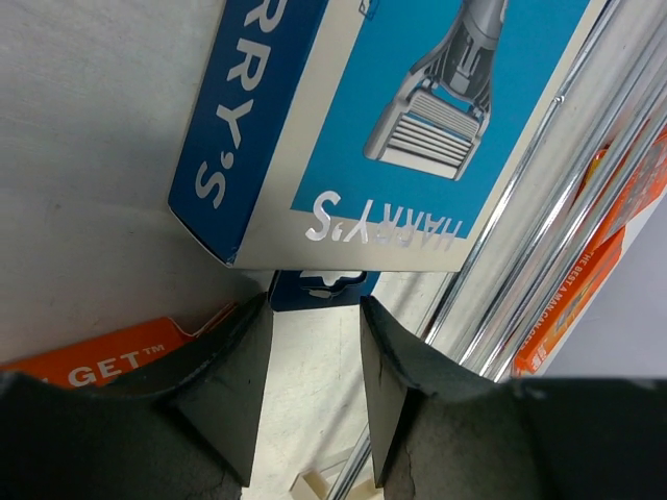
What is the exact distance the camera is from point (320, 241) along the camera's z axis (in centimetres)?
10.8

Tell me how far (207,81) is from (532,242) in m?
0.204

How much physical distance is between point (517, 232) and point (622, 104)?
12.6 cm

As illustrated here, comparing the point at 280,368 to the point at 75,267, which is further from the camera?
the point at 280,368

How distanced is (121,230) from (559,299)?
1.401 feet

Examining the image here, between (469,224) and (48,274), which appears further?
(469,224)

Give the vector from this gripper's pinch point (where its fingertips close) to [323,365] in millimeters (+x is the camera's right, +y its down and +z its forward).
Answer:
(1, 39, 57)

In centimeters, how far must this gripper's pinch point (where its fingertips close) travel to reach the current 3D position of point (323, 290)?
0.7

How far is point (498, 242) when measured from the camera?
0.277 m

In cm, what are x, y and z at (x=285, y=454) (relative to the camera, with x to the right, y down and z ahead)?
(-2.6, 11.2, 22.8)

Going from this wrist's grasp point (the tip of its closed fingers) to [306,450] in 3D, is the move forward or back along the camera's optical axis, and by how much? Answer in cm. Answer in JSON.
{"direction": "forward", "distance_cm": 9.4}

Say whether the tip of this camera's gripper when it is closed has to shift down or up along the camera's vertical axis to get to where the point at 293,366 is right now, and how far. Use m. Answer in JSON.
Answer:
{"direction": "down", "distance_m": 0.034}

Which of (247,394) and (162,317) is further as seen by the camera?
(162,317)

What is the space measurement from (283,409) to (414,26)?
175 millimetres

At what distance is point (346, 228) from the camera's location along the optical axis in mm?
113

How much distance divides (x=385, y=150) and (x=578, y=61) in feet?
0.621

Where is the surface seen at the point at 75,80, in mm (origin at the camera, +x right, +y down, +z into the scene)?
(-52, -36, 83)

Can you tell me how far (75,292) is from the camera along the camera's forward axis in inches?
4.12

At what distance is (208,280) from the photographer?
131mm

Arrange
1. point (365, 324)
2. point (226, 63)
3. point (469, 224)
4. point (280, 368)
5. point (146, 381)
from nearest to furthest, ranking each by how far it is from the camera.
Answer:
point (146, 381) < point (226, 63) < point (365, 324) < point (469, 224) < point (280, 368)

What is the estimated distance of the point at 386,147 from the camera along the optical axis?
0.353 ft

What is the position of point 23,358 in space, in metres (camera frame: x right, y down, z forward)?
(-0.079, 0.027, 0.105)

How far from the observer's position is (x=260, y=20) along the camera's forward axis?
8.7cm

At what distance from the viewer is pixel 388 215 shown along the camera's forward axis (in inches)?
4.82

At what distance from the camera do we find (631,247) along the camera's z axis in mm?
704

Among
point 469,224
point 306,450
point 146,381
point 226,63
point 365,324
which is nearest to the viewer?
point 146,381

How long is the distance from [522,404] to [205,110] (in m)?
0.093
